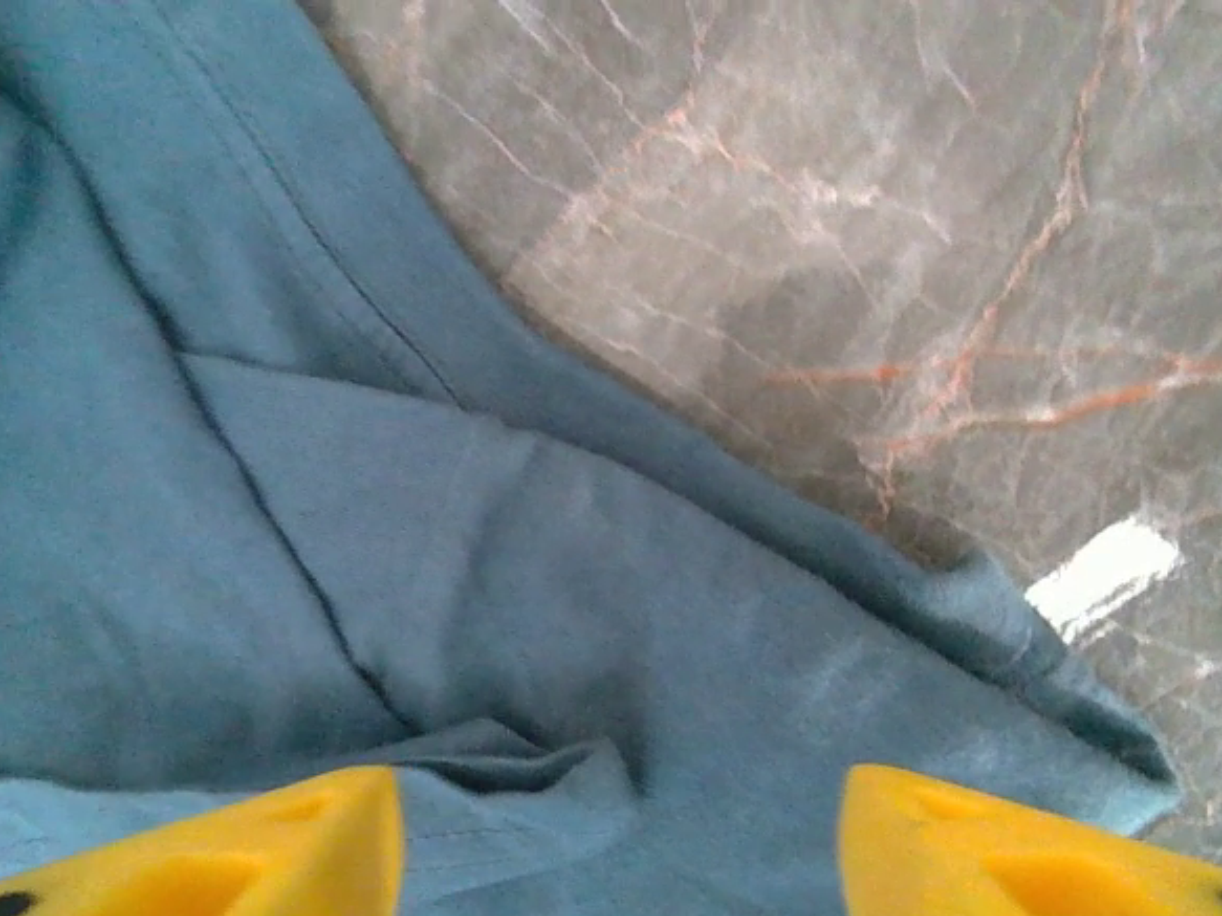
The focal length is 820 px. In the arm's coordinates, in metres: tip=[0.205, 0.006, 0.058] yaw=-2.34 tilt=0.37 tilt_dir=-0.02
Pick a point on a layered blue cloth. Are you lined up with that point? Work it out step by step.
Layered blue cloth: pixel (290, 514)
Spot straight below the gripper: (682, 676)
Gap right in the image: about -0.070 m
Gap up in the image: about 0.022 m
Image right, in the arm's axes = (cos(yaw), sin(yaw)) = (cos(-2.34), sin(-2.34)) = (-0.696, -0.718)
Image up, in the arm's axes = (-sin(yaw), cos(yaw)) = (0.718, -0.696)
Move = gap right * image right + gap up * image up = -0.070 * (-0.696, -0.718) + 0.022 * (0.718, -0.696) = (0.065, 0.035) m
Goal = tip + move = (0.205, 0.006) + (0.065, 0.035) = (0.270, 0.041) m
Distance to move = sqrt(0.065^2 + 0.035^2) = 0.074 m
Lined up (within 0.02 m)? 0.074 >= 0.02, so no
